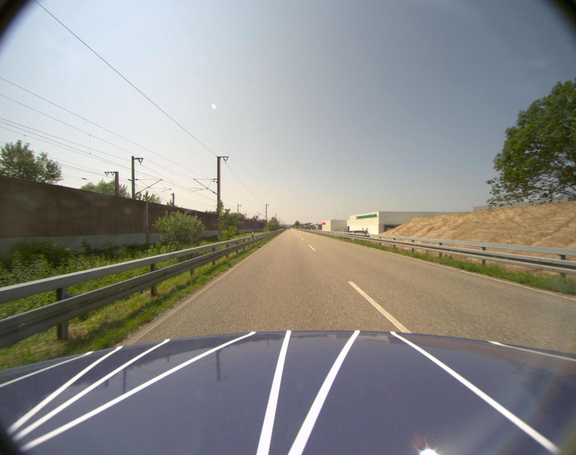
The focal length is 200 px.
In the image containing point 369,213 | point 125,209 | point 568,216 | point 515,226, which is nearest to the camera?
point 568,216

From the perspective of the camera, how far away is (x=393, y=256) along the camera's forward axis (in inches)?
425

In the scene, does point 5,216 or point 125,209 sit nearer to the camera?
point 5,216

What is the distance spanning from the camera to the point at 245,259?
10.8 metres

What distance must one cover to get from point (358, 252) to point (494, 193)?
1463 centimetres

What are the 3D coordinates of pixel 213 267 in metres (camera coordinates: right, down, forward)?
(-3.34, 1.65, 8.91)

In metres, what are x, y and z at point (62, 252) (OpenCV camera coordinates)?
(-8.97, 0.91, 8.01)

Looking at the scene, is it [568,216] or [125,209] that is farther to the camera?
[125,209]

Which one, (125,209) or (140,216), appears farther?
(140,216)

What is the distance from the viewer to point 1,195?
710cm

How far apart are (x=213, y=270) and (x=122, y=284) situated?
2.82 meters

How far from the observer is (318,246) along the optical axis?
1725 cm

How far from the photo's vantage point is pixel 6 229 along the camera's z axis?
7.23 m

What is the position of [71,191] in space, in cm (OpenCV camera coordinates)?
(-1011, -179, 938)

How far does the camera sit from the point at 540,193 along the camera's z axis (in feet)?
49.9

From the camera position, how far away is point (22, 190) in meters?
7.67

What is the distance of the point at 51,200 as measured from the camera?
8.63 meters

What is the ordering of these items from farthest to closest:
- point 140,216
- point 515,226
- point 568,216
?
1. point 140,216
2. point 515,226
3. point 568,216

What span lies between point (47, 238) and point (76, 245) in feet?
3.91

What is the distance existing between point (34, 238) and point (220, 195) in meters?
21.9

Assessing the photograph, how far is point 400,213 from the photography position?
211 feet

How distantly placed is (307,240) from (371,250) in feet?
38.7

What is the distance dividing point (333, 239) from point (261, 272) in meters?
19.8
